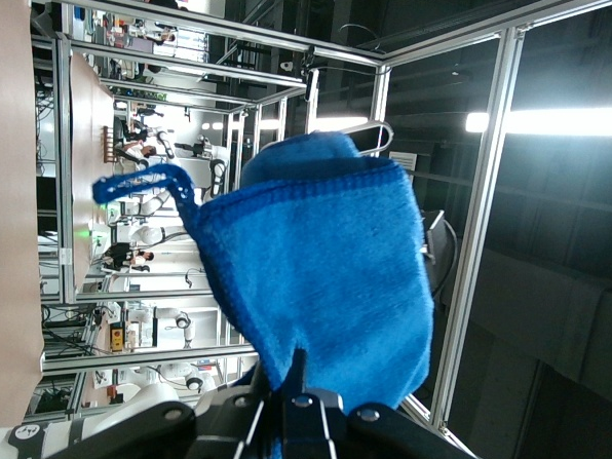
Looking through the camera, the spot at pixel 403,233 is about 17.6 cm away.
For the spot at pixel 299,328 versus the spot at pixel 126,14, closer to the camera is the spot at pixel 299,328.
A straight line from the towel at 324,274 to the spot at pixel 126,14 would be 131.3 cm long.
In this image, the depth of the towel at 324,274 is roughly 15.9 cm.
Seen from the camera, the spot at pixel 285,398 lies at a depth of 12.0 cm.
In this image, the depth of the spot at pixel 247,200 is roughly 13.7 cm.
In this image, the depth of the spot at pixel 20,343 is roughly 112.1 cm.
